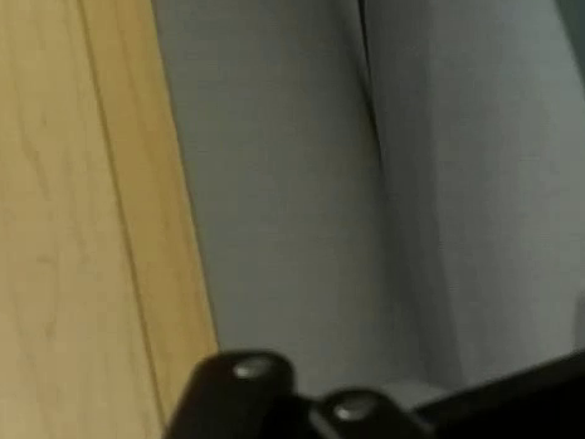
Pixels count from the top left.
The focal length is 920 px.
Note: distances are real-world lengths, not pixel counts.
Q: How far is point (198, 336) from point (152, 206)? No need to be exact. Use a full sentence.
A: The direct distance between point (198, 336) and point (152, 206) works out to 30 mm.
Q: What's the distance from my viewpoint to point (152, 206)? No need to be exact. Use a full sentence.
A: In this image, the depth of point (152, 206) is roughly 207 mm.
Q: does point (33, 266) exceed 300 mm in distance from the camera
Return a boolean.
A: False
Q: When you look at this picture and think about how far things are from the camera, which would you say is nearer, point (283, 69) or point (198, 336)? Use a full sentence.
A: Of point (283, 69) and point (198, 336), the one in front from the camera's view is point (198, 336).
Q: Distance of point (115, 138) from the lens? No need to be exact. Tell me briefly.
A: Point (115, 138) appears at a camera distance of 210 mm.
Q: Which of these is closer to the viewer: point (118, 261) or point (282, 381)? Use a full sentence.
A: In the comparison between point (118, 261) and point (282, 381), the closer to the camera is point (282, 381).
Q: How far is point (115, 138) away from point (282, 381)? No need to be exact. Tell me briefly.
A: The Euclidean distance from point (115, 138) to point (282, 381) measures 97 mm.
